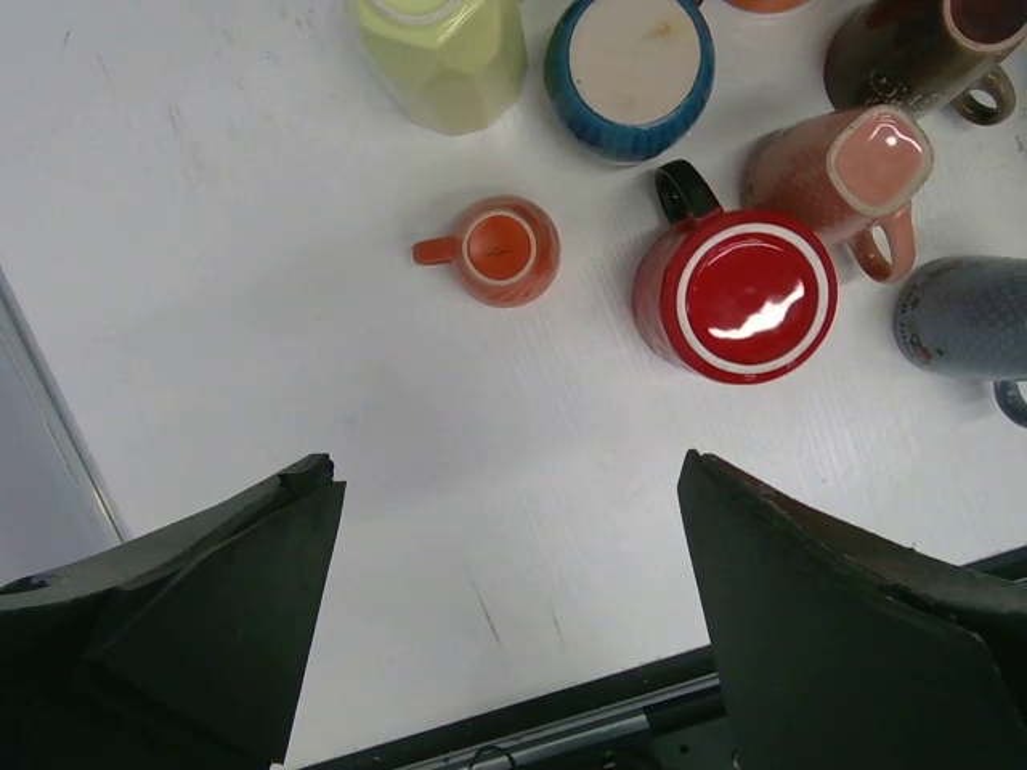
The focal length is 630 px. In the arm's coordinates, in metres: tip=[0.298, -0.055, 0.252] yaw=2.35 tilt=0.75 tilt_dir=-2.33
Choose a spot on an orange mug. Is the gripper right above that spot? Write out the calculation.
Orange mug: pixel (501, 247)
Going straight down, the gripper lands at: (530, 369)
Offset right in the picture ~ -0.014 m
Offset up in the picture ~ 0.069 m
Picture right, in the arm's axes = (cos(yaw), sin(yaw)) = (cos(2.35), sin(2.35)) = (-0.703, 0.711)
Picture up, in the arm's axes = (-sin(yaw), cos(yaw)) = (-0.711, -0.703)
Move = offset right * picture right + offset up * picture up = -0.014 * (-0.703, 0.711) + 0.069 * (-0.711, -0.703) = (-0.039, -0.058) m
Goal = tip + move = (0.298, -0.055) + (-0.039, -0.058) = (0.259, -0.113) m
Length of the move = sqrt((-0.039)**2 + (-0.058)**2) = 0.070 m
Lined up (within 0.02 m)? 0.070 >= 0.02, so no
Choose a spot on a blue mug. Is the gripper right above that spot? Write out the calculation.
Blue mug: pixel (629, 63)
Going straight down, the gripper lands at: (530, 369)
Offset right in the picture ~ 0.049 m
Offset up in the picture ~ 0.152 m
Picture right, in the arm's axes = (cos(yaw), sin(yaw)) = (cos(2.35), sin(2.35)) = (-0.703, 0.711)
Picture up, in the arm's axes = (-sin(yaw), cos(yaw)) = (-0.711, -0.703)
Move = offset right * picture right + offset up * picture up = 0.049 * (-0.703, 0.711) + 0.152 * (-0.711, -0.703) = (-0.143, -0.072) m
Goal = tip + move = (0.298, -0.055) + (-0.143, -0.072) = (0.155, -0.127) m
Length of the move = sqrt((-0.143)**2 + (-0.072)**2) = 0.160 m
Lined up (within 0.02 m)? 0.160 >= 0.02, so no
